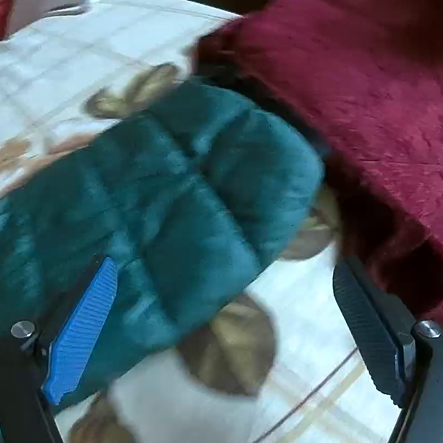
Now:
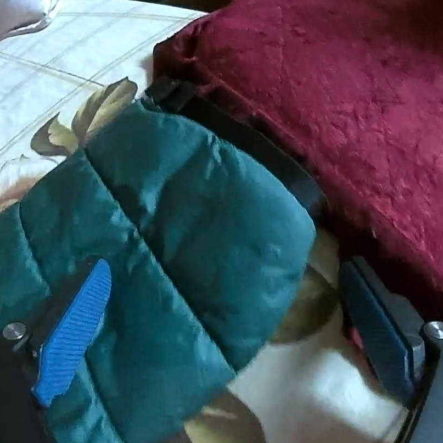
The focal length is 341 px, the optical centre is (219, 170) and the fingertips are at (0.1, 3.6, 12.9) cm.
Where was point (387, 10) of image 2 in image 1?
[389, 27]
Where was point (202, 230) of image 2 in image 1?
[243, 164]
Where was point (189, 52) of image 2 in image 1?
[226, 46]
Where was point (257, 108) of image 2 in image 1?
[280, 93]
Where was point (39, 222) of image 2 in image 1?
[104, 161]
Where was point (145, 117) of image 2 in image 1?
[197, 88]
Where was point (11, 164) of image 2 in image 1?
[62, 124]
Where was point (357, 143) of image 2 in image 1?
[355, 123]
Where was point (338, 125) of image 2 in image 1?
[342, 110]
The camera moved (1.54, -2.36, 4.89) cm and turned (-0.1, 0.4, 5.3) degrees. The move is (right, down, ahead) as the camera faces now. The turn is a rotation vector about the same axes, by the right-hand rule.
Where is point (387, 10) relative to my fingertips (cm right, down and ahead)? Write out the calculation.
Match in image 1: (389, 27)
Lens distortion: too large to triangulate
Depth by eye ≈ 17.8 cm
Right of the camera ≈ 10.5 cm
Down from the camera ≈ -10.1 cm
Offset = (right, down, depth) − fingertips = (10.5, -10.1, 17.8) − (0.1, 3.6, 12.9) = (10.4, -13.7, 4.9) cm
If I closed now, would that point be between the fingertips? no
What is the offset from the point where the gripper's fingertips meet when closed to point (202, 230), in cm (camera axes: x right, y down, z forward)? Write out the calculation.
Match in image 1: (243, 164)
Lens distortion: small
Without the rotation = (243, 164) rotated by (0.1, -0.4, -5.3) degrees = (240, 161)
Shift in y = 161 − 230 = -69 px
Pixels from centre = 161 − 170 = -9 px
Depth = (focal length × move down − pixels from centre × move ahead) ÷ shift = (341 × (-2.36) − (-9) × 4.89) ÷ (-69) = (-804.76 − (-44.01)) ÷ (-69) = -760.75 ÷ (-69) = 11.0 cm
Right of the camera = (x − centre x) × depth ÷ focal length = (202 − 219) × 11.0 ÷ 341 = -0.5 cm
Down from the camera = (y − centre y) × depth ÷ focal length = (230 − 170) × 11.0 ÷ 341 = 1.9 cm
Offset = (right, down, depth) − fingertips = (-0.5, 1.9, 11.0) − (0.1, 3.6, 12.9) = (-0.6, -1.7, -1.9) cm
If I closed now, would that point be between the fingertips? no
